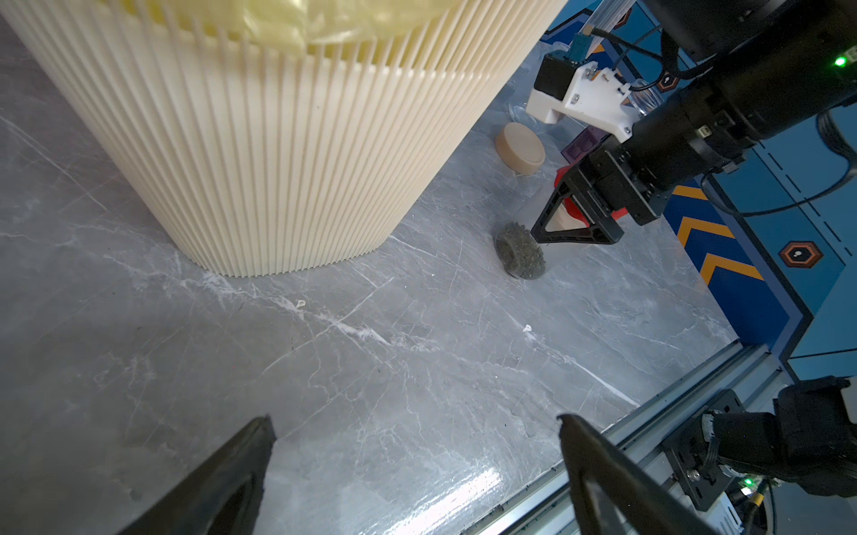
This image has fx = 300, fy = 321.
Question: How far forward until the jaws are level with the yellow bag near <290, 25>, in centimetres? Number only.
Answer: 4.7

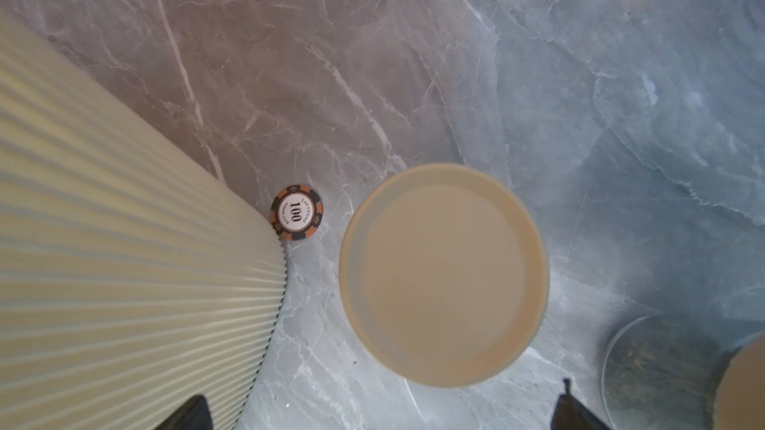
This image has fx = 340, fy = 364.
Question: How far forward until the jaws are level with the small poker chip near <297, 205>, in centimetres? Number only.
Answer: 17.6

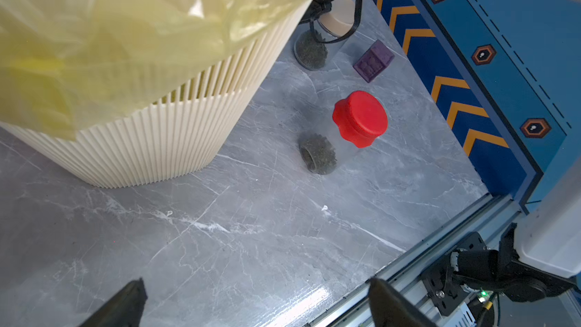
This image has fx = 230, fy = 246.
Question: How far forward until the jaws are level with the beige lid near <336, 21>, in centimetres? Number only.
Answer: 39.3

